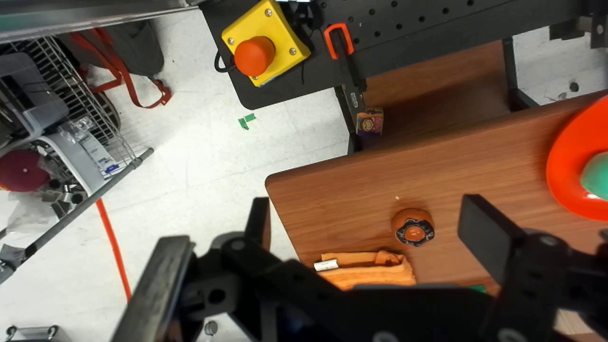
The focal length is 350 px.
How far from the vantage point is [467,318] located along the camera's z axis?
8.5 centimetres

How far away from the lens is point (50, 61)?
1267 millimetres

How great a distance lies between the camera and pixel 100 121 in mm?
1384

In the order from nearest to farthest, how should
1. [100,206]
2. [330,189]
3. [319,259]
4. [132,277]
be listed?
[330,189] < [319,259] < [100,206] < [132,277]

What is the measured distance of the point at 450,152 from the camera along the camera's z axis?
1.572 feet

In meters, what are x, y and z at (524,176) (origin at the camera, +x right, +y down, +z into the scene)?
(0.301, 0.007, 0.477)

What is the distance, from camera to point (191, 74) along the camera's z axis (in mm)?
1324

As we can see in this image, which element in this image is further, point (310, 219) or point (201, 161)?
point (201, 161)

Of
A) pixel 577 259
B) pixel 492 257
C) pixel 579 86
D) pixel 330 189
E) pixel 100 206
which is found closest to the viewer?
pixel 577 259

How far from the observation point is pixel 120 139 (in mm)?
1448

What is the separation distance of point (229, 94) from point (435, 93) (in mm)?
745

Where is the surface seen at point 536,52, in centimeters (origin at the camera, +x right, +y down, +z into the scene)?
(72.2, -37.4, 108.6)

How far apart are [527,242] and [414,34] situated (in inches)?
14.39

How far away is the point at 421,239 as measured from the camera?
516 mm

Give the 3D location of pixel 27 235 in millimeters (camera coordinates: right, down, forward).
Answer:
(-1179, 270, 1487)

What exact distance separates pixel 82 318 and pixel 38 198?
1423 mm

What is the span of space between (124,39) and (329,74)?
90.8cm

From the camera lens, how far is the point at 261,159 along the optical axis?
1482mm

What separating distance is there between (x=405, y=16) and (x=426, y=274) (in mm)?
405

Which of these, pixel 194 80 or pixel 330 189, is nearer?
pixel 330 189

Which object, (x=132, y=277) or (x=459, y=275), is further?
(x=132, y=277)

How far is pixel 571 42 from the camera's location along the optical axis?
1.06 m

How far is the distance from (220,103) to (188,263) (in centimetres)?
133.2
